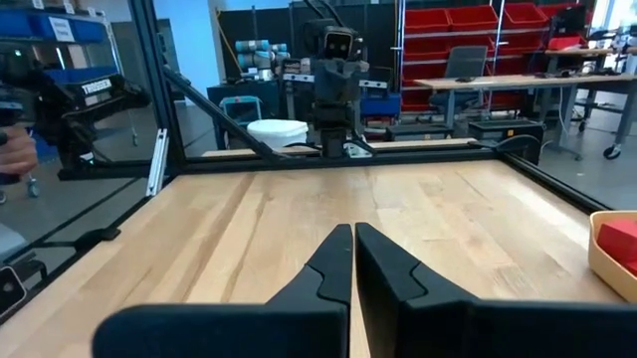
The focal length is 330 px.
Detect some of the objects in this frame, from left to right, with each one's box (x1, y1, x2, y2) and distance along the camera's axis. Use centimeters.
wooden workbench: [0, 161, 621, 358]; 44.8 cm
blue storage bin: [28, 14, 56, 41]; 295.4 cm
blue storage bin: [71, 20, 106, 43]; 332.9 cm
white plastic tub: [247, 119, 309, 149]; 220.1 cm
red storage bin: [404, 39, 449, 61]; 383.5 cm
red storage bin: [405, 9, 451, 34]; 372.7 cm
black office chair: [429, 46, 488, 113]; 344.9 cm
red storage bin: [447, 5, 499, 32]; 361.3 cm
red storage bin: [448, 35, 495, 58]; 363.9 cm
red storage bin: [499, 33, 543, 56]; 356.1 cm
yellow bin: [588, 211, 637, 303]; 31.5 cm

